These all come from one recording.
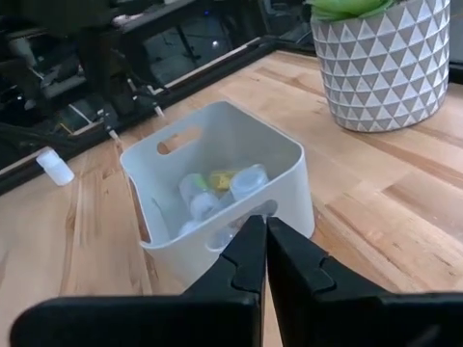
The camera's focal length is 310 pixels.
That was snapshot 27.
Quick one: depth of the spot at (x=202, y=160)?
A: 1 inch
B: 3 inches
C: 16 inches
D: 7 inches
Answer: C
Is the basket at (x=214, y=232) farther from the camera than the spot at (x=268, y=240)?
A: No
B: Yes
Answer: B
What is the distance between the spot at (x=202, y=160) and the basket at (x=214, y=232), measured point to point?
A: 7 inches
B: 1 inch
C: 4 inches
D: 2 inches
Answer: A
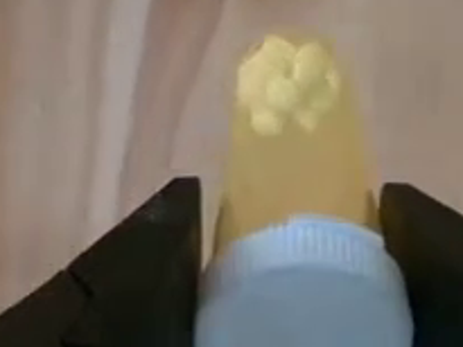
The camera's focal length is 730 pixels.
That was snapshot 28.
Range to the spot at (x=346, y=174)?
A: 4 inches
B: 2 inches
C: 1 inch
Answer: A
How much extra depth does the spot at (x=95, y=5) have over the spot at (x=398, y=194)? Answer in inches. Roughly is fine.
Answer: 2 inches
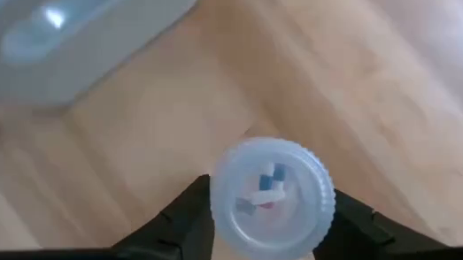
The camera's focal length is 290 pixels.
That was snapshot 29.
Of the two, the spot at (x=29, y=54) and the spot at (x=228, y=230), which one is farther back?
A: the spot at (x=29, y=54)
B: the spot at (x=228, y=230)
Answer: A
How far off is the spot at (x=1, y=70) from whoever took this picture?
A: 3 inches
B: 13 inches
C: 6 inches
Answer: C
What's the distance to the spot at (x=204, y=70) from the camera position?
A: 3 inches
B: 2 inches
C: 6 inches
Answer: C
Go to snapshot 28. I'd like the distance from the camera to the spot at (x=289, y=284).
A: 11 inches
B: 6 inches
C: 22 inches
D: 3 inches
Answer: D
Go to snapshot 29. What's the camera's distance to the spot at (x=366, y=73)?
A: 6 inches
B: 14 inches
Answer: A
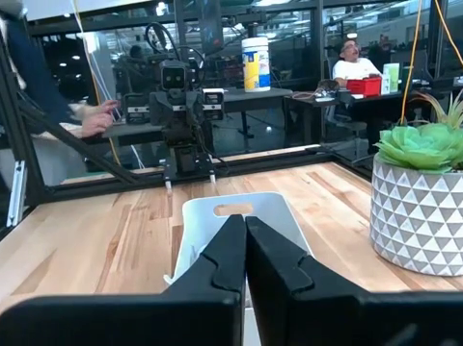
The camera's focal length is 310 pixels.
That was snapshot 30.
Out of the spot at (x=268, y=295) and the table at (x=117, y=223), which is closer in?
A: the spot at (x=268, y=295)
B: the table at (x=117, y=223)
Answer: A
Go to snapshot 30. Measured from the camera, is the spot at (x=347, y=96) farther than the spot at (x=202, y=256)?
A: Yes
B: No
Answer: A
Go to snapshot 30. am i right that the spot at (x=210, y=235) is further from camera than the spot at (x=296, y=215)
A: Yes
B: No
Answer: B
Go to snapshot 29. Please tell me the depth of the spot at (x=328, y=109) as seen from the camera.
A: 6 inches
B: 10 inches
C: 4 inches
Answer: A
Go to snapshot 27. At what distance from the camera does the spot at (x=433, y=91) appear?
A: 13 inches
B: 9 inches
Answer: A
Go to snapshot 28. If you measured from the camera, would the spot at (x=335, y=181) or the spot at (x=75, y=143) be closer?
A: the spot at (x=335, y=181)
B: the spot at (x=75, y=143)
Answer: A
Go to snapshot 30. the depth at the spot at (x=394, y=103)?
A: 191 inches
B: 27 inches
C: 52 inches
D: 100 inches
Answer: D
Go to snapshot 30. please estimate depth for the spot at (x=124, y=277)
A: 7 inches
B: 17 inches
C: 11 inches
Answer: B
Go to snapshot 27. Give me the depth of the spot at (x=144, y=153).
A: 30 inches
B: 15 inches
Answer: B
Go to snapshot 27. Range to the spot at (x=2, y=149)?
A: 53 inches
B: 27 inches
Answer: B
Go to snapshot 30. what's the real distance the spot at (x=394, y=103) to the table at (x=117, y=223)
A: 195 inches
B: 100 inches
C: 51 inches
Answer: B
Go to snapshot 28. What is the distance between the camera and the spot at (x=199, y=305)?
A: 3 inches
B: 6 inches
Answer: A
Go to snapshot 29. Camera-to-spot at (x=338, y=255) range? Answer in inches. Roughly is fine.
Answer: 3 inches
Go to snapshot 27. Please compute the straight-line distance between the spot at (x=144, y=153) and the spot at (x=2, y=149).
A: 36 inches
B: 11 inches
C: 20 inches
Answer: C
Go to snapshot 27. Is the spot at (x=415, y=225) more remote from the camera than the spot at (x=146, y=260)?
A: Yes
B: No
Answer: B
